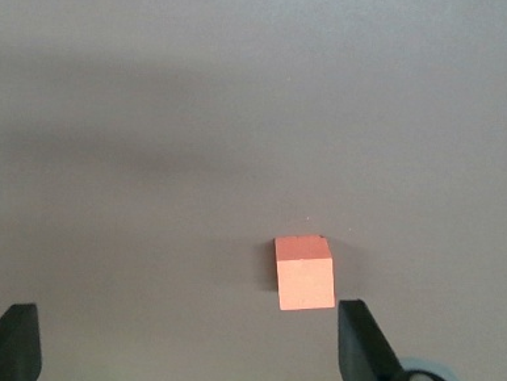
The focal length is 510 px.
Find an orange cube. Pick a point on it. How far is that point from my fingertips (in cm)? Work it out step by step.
Where the fingertips would meet: pixel (190, 308), depth ≈ 16.4 cm
Orange cube: pixel (304, 258), depth ≈ 55.5 cm
Ahead = object depth - fingertip depth = 55.5 - 16.4 = 39.1 cm
Right of the fingertips ≈ 9.8 cm
Down from the fingertips ≈ 8.8 cm
Distance = √(ahead² + right² + down²) = √(39.1² + 9.8² + 8.8²) = 41.3 cm
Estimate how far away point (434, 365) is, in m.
0.628
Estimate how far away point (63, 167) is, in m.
0.597
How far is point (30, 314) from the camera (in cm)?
14.2
